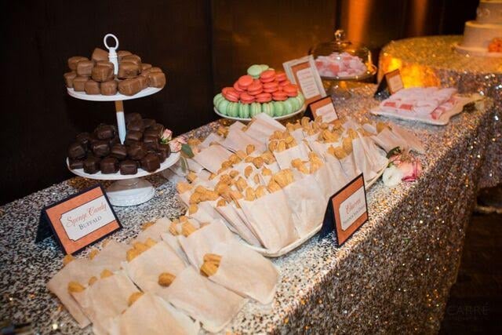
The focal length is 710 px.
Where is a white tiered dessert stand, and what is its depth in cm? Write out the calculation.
Location: (123, 183)
Edges: (106, 35), (132, 205)
Size in the image = √((132 − 106)² + (205 − 35)²) = 172 px
Real size ≈ 37.9 cm
Depth = focal length × real size ÷ size in the image = 710 × 37.9 ÷ 172 = 156.4 cm
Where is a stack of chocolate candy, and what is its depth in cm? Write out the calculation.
Location: (118, 153)
Edges: (68, 156), (168, 144)
Size in the image = √((168 − 68)² + (156 − 144)²) = 101 px
Real size ≈ 20.9 cm
Depth = focal length × real size ÷ size in the image = 710 × 20.9 ÷ 101 = 146.9 cm
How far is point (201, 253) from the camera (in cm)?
127.2
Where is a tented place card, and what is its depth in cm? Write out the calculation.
Location: (78, 220)
Edges: (37, 233), (112, 209)
Size in the image = √((112 − 37)² + (233 − 209)²) = 79 px
Real size ≈ 15.7 cm
Depth = focal length × real size ÷ size in the image = 710 × 15.7 ÷ 79 = 141.1 cm
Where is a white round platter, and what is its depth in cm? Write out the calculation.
Location: (112, 97)
Edges: (70, 95), (162, 88)
Size in the image = √((162 − 70)² + (95 − 88)²) = 92 px
Real size ≈ 18.7 cm
Depth = focal length × real size ÷ size in the image = 710 × 18.7 ÷ 92 = 144.3 cm
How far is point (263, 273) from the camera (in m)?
1.259
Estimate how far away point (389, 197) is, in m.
1.578
